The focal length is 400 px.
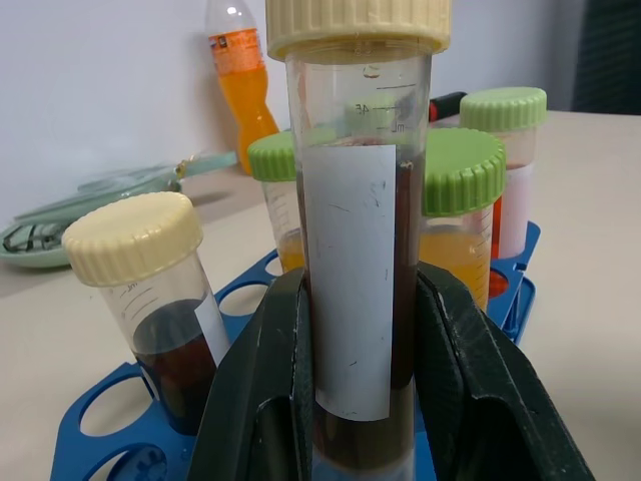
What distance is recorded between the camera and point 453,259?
0.13 m

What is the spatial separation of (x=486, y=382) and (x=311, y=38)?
0.06 meters

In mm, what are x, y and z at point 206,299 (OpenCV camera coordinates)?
(-38, 20, 133)

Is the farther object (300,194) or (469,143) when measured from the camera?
(469,143)

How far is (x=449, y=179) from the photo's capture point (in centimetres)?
11.0

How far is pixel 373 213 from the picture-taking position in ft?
0.23

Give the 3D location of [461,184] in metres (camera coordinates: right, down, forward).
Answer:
(0.039, -0.016, 0.110)

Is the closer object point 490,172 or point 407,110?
point 407,110

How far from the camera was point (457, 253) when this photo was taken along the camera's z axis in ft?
0.43

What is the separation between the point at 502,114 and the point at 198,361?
16.0cm

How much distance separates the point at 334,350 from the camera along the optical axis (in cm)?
7.9

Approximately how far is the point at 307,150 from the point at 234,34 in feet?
1.60

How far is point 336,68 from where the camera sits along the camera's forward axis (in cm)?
6.5

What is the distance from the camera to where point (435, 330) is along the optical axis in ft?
0.23

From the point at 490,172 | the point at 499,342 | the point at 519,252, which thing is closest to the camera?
the point at 499,342

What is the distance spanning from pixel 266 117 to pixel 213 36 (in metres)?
0.12

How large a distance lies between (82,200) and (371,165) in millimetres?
496

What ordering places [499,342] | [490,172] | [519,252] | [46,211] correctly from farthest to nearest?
[46,211], [519,252], [490,172], [499,342]

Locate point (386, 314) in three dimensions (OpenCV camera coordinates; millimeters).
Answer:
(13, 14, 75)

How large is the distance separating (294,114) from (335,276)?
0.101 ft

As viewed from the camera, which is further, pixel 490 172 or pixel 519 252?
pixel 519 252

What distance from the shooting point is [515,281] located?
0.621 ft

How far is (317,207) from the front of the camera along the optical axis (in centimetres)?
7.3
